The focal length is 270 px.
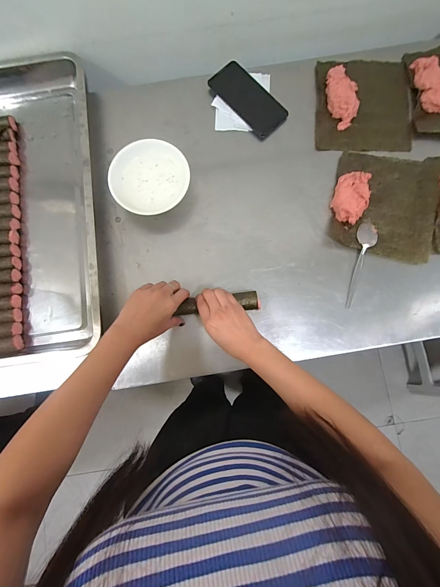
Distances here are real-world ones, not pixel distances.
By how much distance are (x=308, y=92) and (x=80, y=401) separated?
69.1 centimetres

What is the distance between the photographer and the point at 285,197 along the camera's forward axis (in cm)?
53.4

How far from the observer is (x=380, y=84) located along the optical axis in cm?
55.7

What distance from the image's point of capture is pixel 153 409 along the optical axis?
4.062 ft

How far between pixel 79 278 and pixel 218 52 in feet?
1.736

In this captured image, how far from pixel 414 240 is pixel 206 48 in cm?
55.1

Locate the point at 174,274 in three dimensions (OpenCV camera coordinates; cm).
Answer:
(-8.5, -3.5, 51.3)

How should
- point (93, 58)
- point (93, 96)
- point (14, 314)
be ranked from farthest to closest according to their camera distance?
point (93, 96)
point (93, 58)
point (14, 314)

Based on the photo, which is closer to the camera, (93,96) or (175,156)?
(175,156)

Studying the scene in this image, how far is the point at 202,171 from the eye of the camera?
21.52 inches

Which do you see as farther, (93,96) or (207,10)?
(93,96)

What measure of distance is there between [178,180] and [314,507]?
506 mm

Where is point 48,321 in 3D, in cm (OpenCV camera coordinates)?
(-31.4, 5.2, 50.2)

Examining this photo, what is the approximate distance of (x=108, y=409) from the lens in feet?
3.932

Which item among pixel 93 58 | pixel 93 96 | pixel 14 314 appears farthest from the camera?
pixel 93 96

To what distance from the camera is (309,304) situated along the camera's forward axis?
1.657ft

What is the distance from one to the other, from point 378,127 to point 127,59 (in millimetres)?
517

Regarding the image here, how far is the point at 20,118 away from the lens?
1.854 ft

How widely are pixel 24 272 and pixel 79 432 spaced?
0.358 metres

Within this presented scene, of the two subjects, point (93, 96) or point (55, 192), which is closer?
point (55, 192)

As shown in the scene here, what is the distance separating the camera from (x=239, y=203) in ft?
1.768

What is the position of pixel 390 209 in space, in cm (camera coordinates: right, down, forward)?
(32.7, -16.1, 52.7)

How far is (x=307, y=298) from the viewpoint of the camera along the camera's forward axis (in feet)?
1.661
